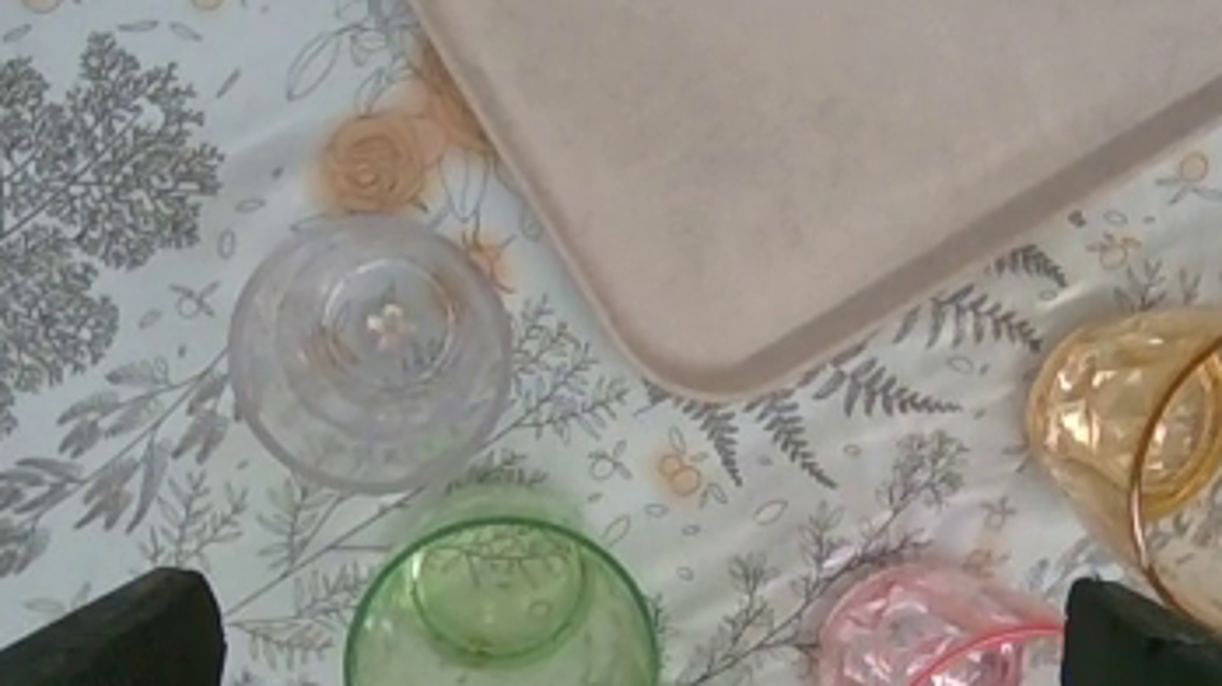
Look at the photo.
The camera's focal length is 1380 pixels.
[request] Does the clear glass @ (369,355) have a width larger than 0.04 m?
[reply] yes
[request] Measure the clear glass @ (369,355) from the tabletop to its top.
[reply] I'd say 0.035 m.
